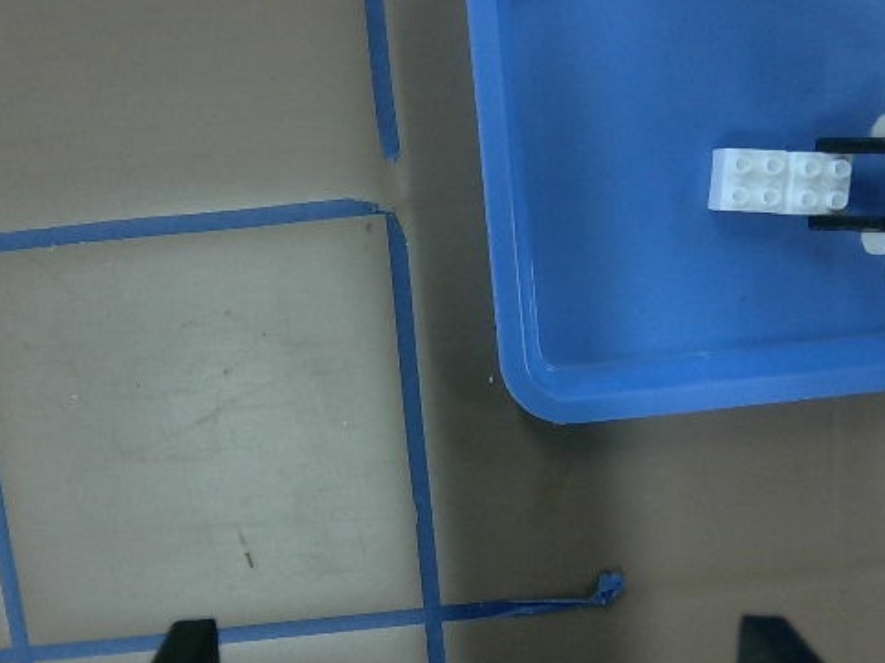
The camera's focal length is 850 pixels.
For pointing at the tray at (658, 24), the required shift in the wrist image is up.
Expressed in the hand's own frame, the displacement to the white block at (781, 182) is 7.0 in to the right, 3.9 in up and 11.5 in forward.
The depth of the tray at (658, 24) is 17.6 in.
